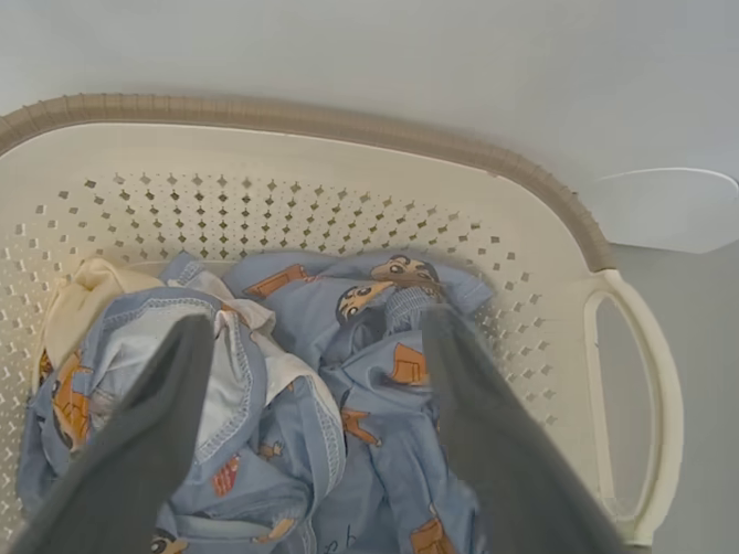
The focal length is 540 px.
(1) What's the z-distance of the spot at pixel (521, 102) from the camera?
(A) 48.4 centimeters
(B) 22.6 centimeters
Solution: B
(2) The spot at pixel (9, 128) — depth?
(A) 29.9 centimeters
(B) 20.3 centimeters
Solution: B
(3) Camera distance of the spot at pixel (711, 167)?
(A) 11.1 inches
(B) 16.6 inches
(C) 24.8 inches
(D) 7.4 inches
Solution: A
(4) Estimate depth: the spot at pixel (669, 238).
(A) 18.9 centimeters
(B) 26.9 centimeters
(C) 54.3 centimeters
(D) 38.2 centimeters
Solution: D
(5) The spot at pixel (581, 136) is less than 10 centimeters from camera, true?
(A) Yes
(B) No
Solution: B
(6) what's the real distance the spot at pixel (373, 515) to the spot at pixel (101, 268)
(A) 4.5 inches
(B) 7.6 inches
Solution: B
